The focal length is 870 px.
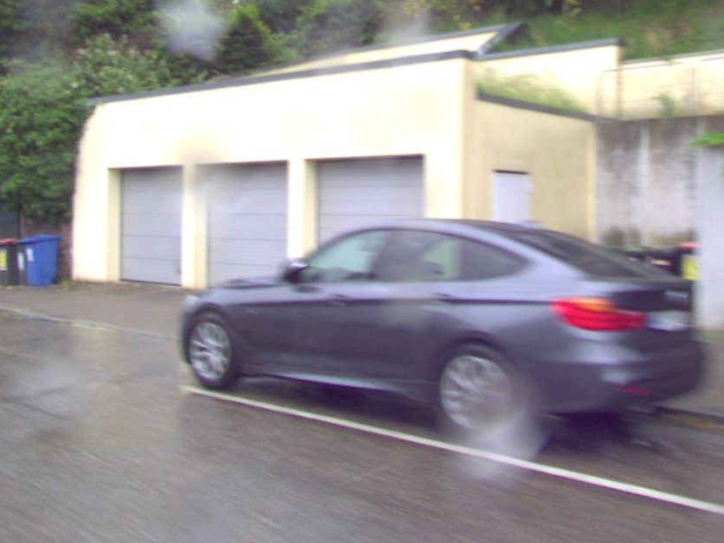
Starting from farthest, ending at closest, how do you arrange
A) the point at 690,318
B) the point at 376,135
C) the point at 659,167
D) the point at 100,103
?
the point at 100,103 → the point at 659,167 → the point at 376,135 → the point at 690,318

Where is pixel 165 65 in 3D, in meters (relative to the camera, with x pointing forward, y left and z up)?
(19.57, 4.41, 4.52)

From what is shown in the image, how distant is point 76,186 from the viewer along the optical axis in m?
19.1

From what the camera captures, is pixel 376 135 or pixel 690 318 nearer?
pixel 690 318

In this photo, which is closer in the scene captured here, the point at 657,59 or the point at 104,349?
the point at 657,59

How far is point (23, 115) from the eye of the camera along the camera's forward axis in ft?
61.5

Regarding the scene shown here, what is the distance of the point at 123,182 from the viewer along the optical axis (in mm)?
18552

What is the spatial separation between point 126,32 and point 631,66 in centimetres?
1249

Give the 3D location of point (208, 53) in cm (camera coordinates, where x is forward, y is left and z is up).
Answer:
(2025, 356, 497)

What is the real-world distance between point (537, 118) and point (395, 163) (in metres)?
2.47

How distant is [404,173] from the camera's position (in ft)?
43.9

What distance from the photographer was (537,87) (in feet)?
47.2

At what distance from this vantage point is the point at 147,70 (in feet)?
63.1

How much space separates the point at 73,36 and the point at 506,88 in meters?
11.6

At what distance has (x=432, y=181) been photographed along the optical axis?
12552mm

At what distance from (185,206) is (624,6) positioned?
1069 centimetres

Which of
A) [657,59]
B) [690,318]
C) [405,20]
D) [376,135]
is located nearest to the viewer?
[690,318]

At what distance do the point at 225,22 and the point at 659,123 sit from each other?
36.2ft

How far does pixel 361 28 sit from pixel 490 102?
38.0 ft

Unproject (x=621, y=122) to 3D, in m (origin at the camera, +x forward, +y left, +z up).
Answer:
(14.63, -4.51, 2.50)

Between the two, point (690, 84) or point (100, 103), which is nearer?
point (690, 84)

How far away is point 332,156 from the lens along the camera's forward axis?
1397cm

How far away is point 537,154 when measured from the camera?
45.2 ft
